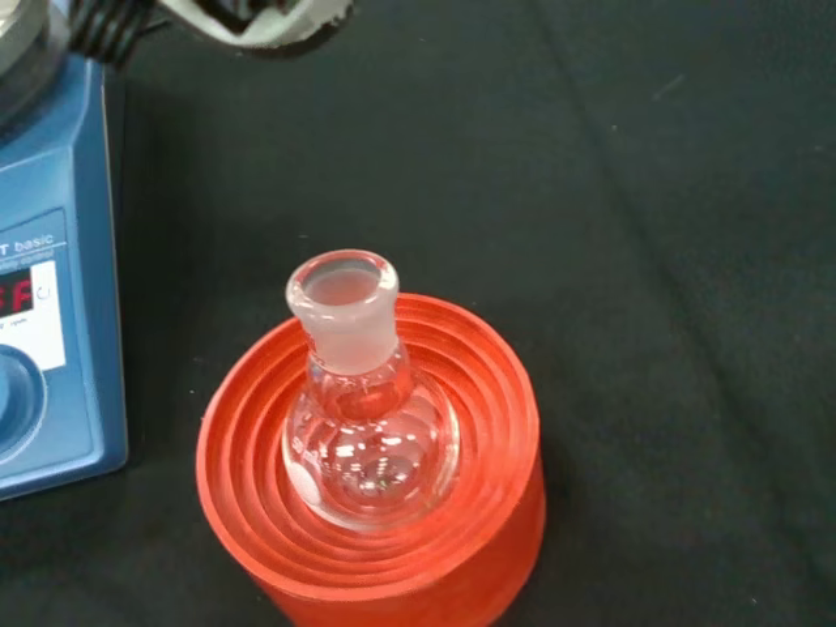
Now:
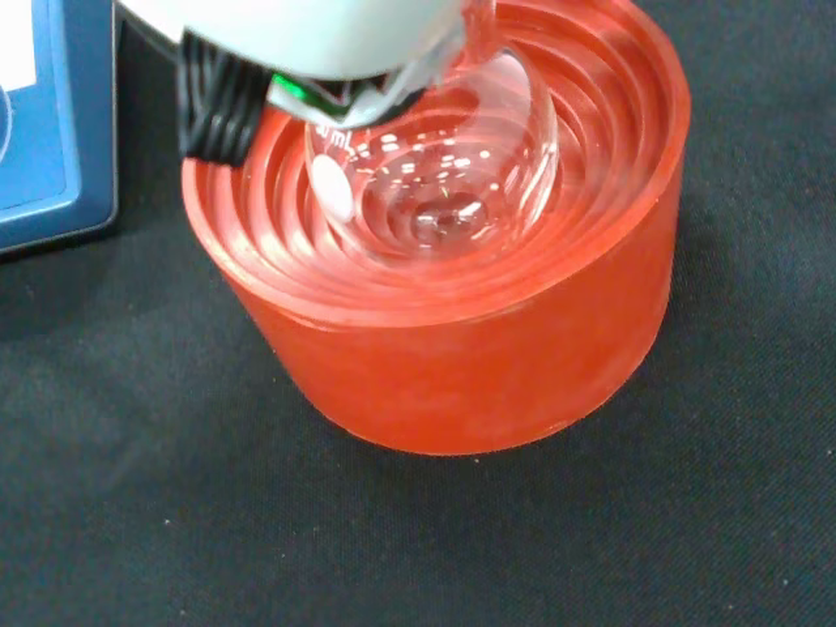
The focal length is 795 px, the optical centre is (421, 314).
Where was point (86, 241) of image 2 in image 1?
[101, 475]
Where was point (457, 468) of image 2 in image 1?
out of view
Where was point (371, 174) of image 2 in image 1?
[329, 466]
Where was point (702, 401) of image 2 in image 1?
[569, 607]
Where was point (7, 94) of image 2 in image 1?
[42, 373]
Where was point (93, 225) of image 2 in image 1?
[111, 468]
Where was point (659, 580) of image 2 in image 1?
out of view
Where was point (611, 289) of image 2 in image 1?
[496, 554]
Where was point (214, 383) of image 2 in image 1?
[212, 601]
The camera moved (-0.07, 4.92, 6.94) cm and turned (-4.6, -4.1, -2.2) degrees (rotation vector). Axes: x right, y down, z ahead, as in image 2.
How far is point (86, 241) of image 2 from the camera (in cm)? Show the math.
In image 1: (101, 475)
Lens distortion: small
With the camera's turn undone = (101, 475) rotated by (4.6, 4.1, 2.2) degrees = (164, 395)
Shift in y = 395 − 241 = 154 px
Pixels from centre = 395 − 314 = 81 px
Depth = (focal length × move down − pixels from centre × move ahead) / shift = (795 × 4.92 − 81 × 6.94) / 154 = (3911.4 − 562.14) / 154 = 3349.26 / 154 = 21.7 cm
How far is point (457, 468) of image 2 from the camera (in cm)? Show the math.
In image 1: out of view, so can't triangulate
Depth by eye ≈ 16.1 cm
